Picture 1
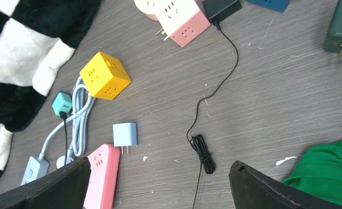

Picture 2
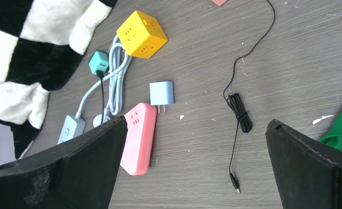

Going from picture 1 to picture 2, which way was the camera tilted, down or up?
down
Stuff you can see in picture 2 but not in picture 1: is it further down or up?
down
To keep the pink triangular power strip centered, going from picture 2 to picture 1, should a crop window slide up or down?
down
